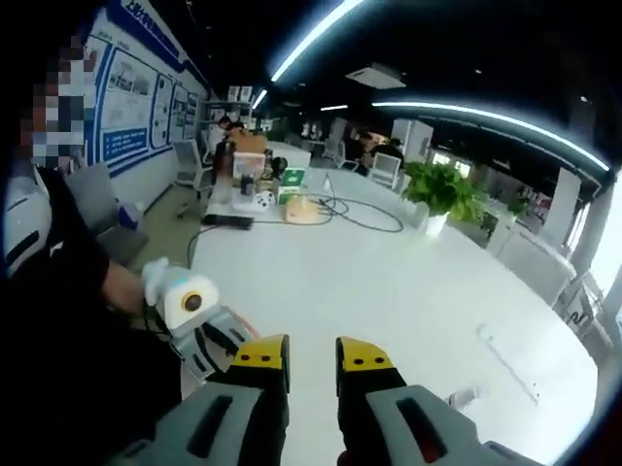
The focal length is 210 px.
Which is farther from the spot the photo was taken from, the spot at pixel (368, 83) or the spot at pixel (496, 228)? spot at pixel (368, 83)
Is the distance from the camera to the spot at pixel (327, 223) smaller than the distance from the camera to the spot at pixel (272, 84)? yes
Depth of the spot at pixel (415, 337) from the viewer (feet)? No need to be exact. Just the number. 1
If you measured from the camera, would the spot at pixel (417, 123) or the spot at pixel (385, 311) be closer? spot at pixel (385, 311)
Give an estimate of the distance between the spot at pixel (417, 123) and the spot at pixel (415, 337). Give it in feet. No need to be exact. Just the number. 17
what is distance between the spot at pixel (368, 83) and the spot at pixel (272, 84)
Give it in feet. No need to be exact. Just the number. 9
